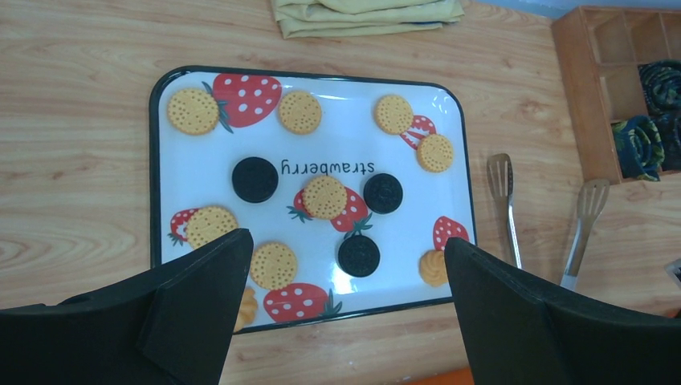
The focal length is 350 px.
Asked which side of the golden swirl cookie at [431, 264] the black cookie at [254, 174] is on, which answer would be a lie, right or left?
right

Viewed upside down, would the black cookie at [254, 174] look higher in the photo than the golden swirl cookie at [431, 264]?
no

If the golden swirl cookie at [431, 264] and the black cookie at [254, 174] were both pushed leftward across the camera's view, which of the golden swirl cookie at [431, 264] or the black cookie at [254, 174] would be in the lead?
the black cookie

